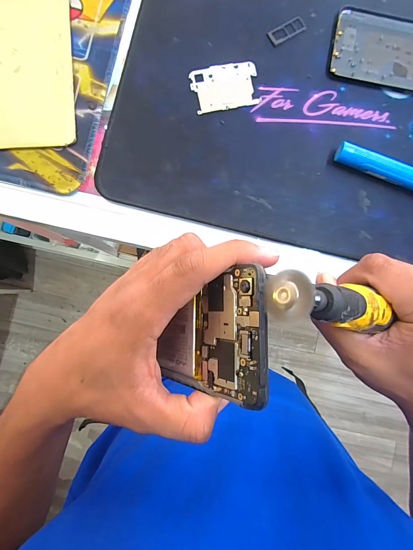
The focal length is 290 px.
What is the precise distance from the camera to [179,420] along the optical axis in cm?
15.7

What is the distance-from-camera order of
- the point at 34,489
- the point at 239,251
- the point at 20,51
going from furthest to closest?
1. the point at 20,51
2. the point at 34,489
3. the point at 239,251

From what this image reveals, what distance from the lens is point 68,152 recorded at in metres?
0.279

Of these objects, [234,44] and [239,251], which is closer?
[239,251]

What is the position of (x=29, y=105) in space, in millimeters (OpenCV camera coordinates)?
(-166, -159, 276)

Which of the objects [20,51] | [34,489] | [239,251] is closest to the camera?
[239,251]

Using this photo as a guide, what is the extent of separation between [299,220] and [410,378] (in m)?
0.160

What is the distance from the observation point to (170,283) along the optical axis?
0.520 feet

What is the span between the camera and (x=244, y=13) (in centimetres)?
29.7

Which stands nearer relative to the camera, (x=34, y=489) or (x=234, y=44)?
(x=34, y=489)

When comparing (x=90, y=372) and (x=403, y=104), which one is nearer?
(x=90, y=372)

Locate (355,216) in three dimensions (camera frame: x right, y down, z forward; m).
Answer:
(0.146, -0.057, 0.288)

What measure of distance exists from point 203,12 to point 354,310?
32.8 cm

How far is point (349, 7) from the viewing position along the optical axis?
300mm

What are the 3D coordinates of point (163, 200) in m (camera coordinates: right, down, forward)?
(-0.042, -0.073, 0.285)

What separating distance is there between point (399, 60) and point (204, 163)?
22.6 centimetres

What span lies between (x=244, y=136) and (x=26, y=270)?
1.275m

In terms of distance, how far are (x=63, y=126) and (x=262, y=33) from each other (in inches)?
8.58

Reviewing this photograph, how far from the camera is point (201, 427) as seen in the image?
0.156 meters

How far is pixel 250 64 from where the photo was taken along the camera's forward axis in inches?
11.49

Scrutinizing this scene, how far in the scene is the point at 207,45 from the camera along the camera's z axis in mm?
295

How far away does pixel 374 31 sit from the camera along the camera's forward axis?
300 millimetres

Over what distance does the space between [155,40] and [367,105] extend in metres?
0.223
